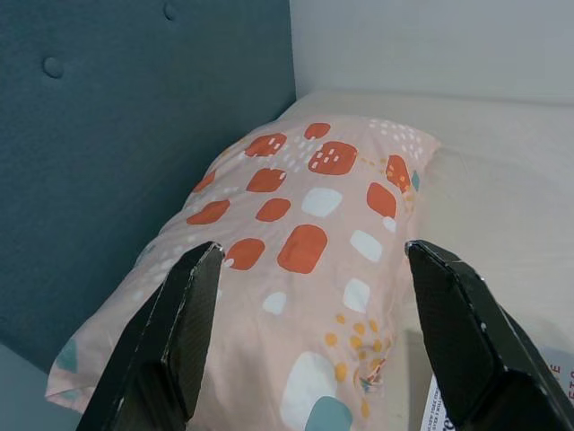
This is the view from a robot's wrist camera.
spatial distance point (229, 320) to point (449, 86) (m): 0.82
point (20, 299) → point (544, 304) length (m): 0.63
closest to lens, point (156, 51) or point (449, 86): point (156, 51)
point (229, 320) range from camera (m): 0.37
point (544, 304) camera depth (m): 0.45
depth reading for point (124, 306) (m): 0.42
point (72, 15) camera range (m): 0.41
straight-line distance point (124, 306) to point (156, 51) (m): 0.36
